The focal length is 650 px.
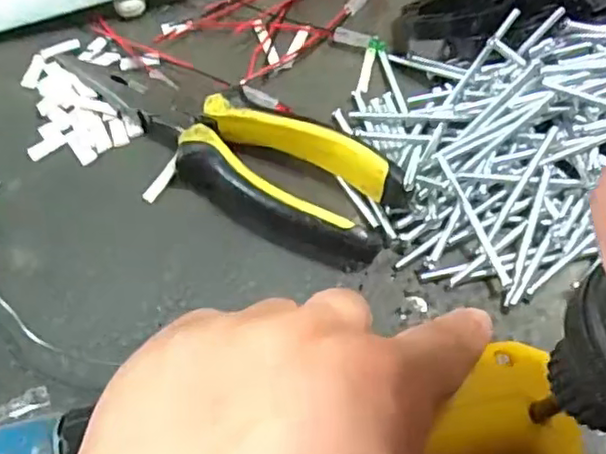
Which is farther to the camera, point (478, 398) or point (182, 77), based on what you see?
point (182, 77)

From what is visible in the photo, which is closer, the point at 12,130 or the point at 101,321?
the point at 101,321

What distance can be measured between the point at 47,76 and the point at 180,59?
6.8cm

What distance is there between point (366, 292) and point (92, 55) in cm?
19.4

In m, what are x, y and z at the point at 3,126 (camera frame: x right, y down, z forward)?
(-0.145, -0.049, 0.313)

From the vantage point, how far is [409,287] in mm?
259

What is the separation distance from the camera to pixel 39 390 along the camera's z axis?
0.716 ft

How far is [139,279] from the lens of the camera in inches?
10.67

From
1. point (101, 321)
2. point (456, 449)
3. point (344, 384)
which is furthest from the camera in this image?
point (101, 321)

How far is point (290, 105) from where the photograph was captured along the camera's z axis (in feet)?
1.04

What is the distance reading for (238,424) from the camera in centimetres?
15.0

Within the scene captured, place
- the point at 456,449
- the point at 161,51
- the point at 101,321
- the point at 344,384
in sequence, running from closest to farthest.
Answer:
1. the point at 344,384
2. the point at 456,449
3. the point at 101,321
4. the point at 161,51

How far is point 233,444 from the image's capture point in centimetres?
14.7

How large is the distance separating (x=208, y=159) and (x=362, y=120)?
78mm

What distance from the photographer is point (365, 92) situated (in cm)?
32.2

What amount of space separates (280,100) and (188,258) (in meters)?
0.10

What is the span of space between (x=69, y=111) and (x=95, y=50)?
43 mm

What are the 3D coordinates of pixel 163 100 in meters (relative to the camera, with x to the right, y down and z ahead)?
(-0.066, -0.060, 0.307)

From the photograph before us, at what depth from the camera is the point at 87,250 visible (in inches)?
10.99

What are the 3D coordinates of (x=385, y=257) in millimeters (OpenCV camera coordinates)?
(34, 13, 269)

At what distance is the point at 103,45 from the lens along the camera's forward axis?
0.34 meters

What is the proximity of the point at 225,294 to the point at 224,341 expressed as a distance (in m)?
0.09

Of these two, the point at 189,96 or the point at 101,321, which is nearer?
the point at 101,321
